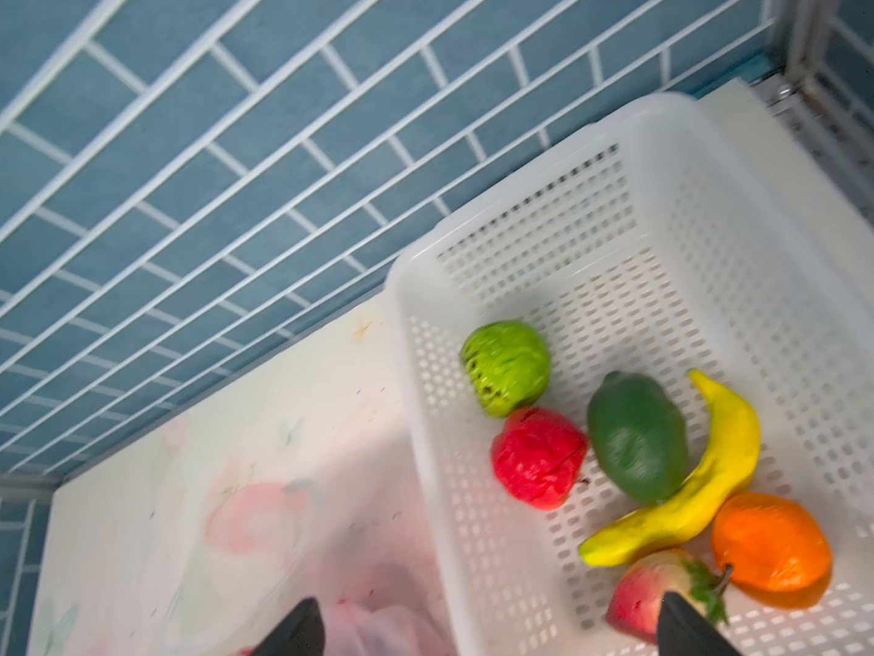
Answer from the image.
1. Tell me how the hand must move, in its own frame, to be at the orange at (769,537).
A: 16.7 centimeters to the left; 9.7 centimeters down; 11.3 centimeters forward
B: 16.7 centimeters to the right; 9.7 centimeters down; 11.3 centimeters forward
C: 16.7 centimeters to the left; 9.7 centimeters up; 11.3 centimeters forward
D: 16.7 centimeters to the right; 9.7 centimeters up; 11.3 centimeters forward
B: 16.7 centimeters to the right; 9.7 centimeters down; 11.3 centimeters forward
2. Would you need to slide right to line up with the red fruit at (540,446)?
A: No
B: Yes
B: Yes
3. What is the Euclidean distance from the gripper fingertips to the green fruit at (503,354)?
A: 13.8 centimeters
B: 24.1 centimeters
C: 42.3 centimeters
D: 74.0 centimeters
B: 24.1 centimeters
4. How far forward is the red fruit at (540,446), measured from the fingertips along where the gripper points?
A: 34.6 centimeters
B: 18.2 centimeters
B: 18.2 centimeters
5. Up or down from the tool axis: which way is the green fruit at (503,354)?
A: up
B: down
B: down
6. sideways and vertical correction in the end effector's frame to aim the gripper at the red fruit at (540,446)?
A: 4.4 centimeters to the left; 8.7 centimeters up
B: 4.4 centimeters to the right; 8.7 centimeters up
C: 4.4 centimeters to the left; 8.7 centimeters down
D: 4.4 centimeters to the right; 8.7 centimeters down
D: 4.4 centimeters to the right; 8.7 centimeters down
